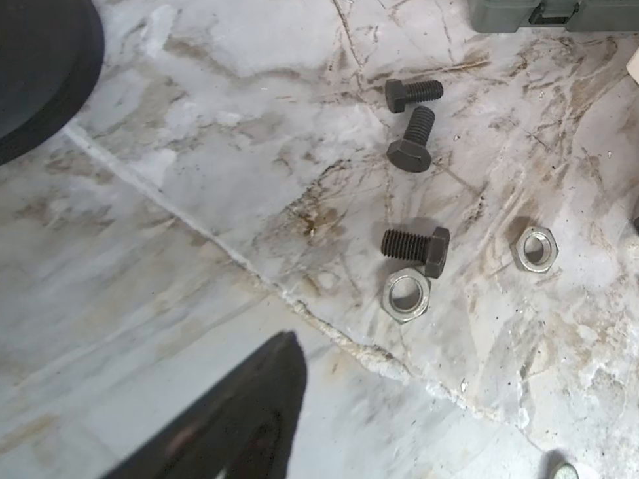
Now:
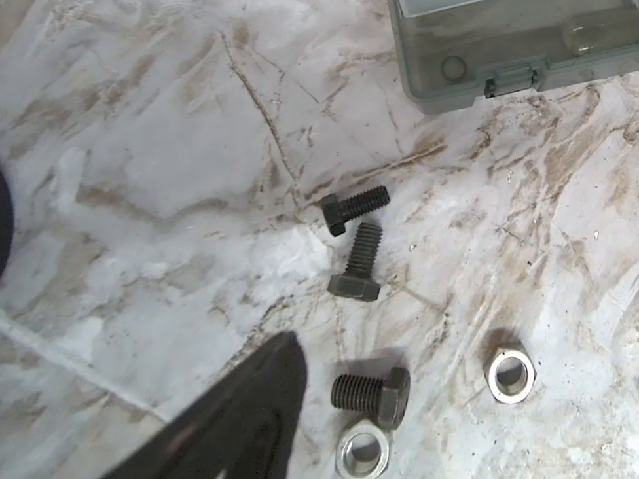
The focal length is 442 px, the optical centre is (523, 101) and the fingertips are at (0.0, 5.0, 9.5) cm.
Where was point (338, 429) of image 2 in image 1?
[382, 278]
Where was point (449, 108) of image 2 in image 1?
[499, 27]
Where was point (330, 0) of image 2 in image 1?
out of view
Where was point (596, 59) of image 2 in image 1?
[625, 3]
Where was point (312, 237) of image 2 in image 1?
[371, 115]
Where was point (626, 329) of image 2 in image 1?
[630, 234]
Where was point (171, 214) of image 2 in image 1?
[249, 75]
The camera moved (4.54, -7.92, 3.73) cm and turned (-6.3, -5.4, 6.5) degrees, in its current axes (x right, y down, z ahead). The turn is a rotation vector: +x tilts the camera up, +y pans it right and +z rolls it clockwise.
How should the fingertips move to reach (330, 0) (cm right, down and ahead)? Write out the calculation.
Match in image 1: out of view, so can't triangulate
Estimated depth ≈ 26.3 cm
Right of the camera ≈ -11.5 cm
Down from the camera ≈ -5.7 cm
Offset = (right, down, depth) − fingertips = (-11.5, -5.7, 26.3) − (0.0, 5.0, 9.5) = (-11.5, -10.7, 16.8) cm
Between the fingers? no
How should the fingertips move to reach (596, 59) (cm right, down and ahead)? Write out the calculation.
Match in image 1: (625, 3)
Lens distortion: small
Corrected for the turn = (625, 3) rotated by (6.3, 5.4, -6.5) degrees = (659, -67)
Shift in y = -67 − 59 = -126 px
Pixels from centre = -67 − 101 = -168 px
Depth = (focal length × move down − pixels from centre × move ahead) / shift = (442 × (-7.92) − (-168) × 3.73) / (-126) = (-3500.64 − (-626.64)) / (-126) = -2874 / (-126) = 22.8 cm
Right of the camera ≈ 3.8 cm
Down from the camera ≈ -2.0 cm
Offset = (right, down, depth) − fingertips = (3.8, -2.0, 22.8) − (0.0, 5.0, 9.5) = (3.8, -7.0, 13.3) cm
Between the fingers? no
